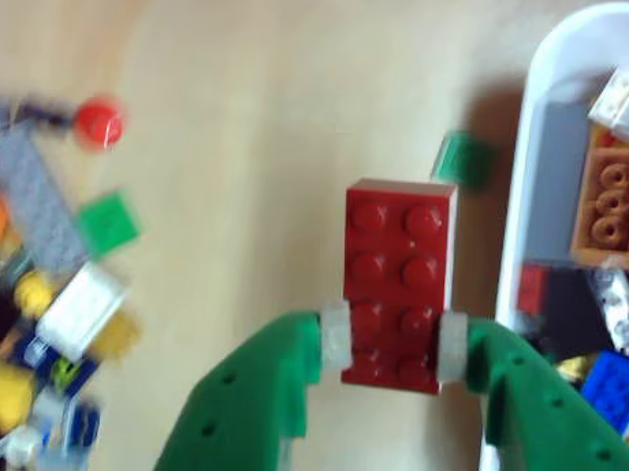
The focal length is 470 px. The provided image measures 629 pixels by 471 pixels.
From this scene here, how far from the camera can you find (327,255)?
198mm

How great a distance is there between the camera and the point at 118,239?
0.706 feet

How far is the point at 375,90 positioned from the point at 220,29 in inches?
2.71

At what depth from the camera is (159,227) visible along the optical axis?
21.1 cm

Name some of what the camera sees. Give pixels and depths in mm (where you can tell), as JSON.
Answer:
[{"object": "dark red brick", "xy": [397, 286]}, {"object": "bare plywood table", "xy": [287, 43], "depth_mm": 191}, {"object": "bin", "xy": [527, 153]}]

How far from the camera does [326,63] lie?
7.42 inches

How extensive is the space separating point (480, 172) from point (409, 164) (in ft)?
0.092

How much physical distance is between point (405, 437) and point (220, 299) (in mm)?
98

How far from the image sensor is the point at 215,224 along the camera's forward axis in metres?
0.206

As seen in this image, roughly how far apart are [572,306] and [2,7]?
0.878 ft

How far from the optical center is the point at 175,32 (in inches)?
7.84

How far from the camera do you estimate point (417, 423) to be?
201mm

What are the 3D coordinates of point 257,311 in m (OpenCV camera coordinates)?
(-0.024, 0.033, 0.209)

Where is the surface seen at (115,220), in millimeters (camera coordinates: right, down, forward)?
(-86, -7, 214)

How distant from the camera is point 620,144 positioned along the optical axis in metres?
0.165
